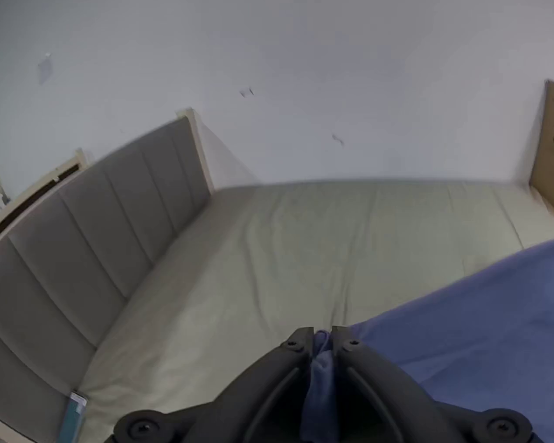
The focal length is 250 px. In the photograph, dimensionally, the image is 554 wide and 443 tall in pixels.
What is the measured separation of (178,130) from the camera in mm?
869

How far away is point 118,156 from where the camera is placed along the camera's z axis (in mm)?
619

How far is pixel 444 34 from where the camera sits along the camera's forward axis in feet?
1.860

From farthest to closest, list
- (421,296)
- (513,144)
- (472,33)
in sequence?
1. (513,144)
2. (472,33)
3. (421,296)

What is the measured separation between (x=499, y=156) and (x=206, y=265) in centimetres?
119.0

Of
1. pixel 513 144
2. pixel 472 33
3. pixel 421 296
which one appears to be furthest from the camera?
pixel 513 144

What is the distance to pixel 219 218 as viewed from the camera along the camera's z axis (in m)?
0.891

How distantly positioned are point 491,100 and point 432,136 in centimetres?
30.3

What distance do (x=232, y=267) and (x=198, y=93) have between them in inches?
28.53

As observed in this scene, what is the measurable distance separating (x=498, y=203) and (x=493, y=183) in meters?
0.195

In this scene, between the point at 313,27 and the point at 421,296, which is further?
the point at 313,27

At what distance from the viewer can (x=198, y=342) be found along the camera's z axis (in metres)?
0.472

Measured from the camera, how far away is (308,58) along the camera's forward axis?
2.495 ft

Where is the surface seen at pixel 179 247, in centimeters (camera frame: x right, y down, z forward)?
(-32.5, 8.2, 78.7)

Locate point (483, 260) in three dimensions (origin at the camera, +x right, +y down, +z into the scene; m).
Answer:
(0.511, 0.097, 0.468)

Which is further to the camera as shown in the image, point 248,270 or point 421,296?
point 248,270

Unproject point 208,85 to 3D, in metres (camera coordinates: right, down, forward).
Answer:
(-0.290, -0.536, 0.892)

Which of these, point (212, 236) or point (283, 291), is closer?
point (283, 291)

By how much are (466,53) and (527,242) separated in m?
0.693

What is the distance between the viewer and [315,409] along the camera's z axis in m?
0.078

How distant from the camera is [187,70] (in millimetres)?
869

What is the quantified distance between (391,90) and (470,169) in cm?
47.8

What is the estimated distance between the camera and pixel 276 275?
1.952 ft
